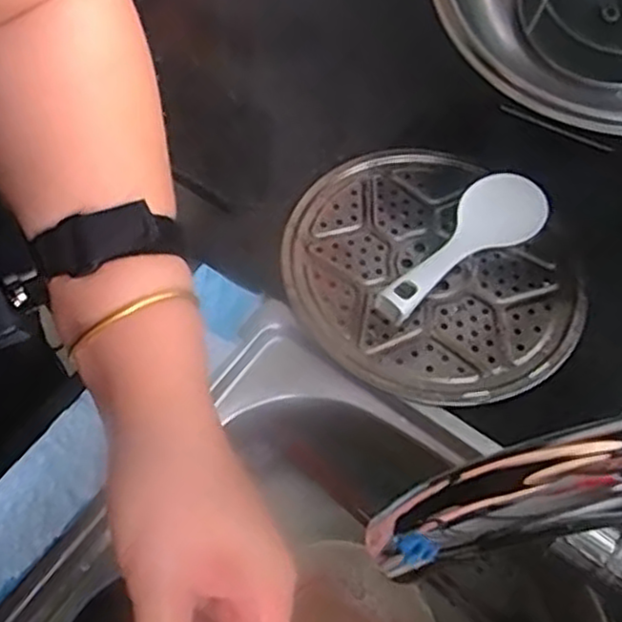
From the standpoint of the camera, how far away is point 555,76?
64.4 centimetres

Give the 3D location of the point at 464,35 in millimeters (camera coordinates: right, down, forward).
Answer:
(119, -216, 584)

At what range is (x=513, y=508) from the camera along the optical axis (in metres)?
0.213

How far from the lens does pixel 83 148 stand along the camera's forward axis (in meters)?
0.322

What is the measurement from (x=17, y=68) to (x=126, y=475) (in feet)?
0.608

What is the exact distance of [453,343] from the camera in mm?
587

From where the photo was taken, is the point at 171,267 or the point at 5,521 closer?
the point at 171,267

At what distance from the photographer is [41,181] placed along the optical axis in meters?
0.321

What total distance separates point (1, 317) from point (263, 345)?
0.907ft

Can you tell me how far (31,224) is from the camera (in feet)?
1.064

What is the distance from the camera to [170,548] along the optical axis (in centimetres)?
29.8

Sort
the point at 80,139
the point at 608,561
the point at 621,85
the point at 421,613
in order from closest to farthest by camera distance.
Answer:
the point at 80,139
the point at 608,561
the point at 421,613
the point at 621,85

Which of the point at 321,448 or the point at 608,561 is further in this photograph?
the point at 321,448

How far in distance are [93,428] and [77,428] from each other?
0.012 meters

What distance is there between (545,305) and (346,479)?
21.1 centimetres

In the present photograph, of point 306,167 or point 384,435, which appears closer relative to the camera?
point 384,435

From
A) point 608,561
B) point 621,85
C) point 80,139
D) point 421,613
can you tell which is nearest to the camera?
point 80,139

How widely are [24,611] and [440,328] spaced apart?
0.361 meters

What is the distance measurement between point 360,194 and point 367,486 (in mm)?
249

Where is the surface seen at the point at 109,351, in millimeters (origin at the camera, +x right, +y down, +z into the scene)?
(-88, 18, 317)

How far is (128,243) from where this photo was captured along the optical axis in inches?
12.58

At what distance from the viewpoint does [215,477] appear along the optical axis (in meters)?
0.309

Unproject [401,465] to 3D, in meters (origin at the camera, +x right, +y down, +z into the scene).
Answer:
(0.072, 0.124, 0.605)
